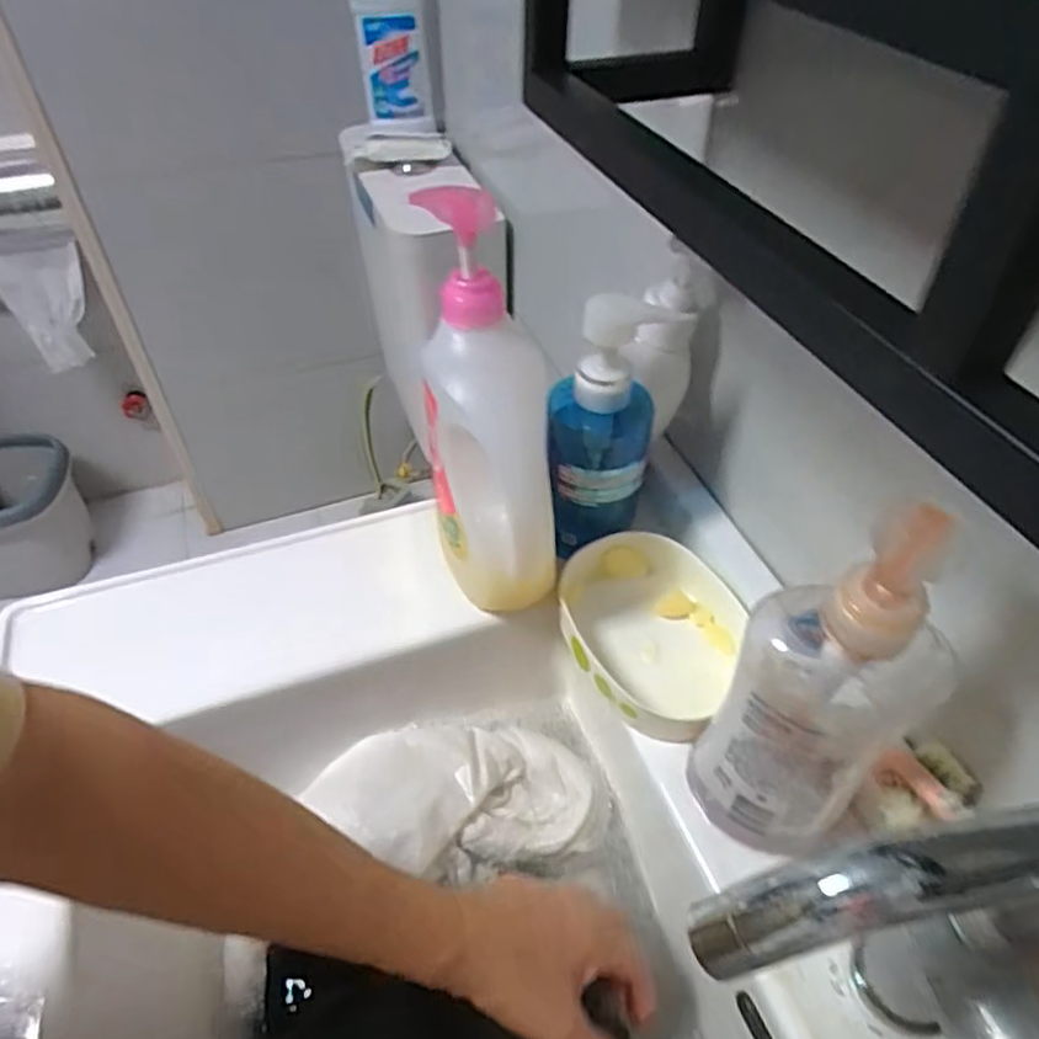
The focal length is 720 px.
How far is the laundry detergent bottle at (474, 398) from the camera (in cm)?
43.5
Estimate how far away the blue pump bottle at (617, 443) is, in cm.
46.6
